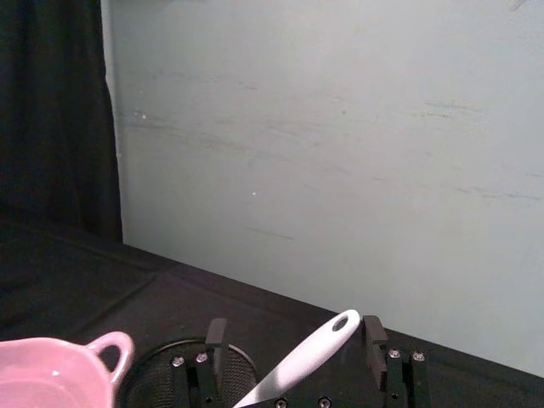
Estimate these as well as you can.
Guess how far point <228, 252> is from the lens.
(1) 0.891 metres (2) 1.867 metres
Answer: (1) 0.891 metres
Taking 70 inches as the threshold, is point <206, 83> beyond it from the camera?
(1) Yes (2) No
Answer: (2) No
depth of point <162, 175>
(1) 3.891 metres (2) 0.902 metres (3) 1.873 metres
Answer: (2) 0.902 metres
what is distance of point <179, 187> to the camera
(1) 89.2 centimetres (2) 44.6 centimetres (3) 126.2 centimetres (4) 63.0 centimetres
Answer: (1) 89.2 centimetres
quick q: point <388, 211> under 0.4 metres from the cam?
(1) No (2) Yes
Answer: (1) No
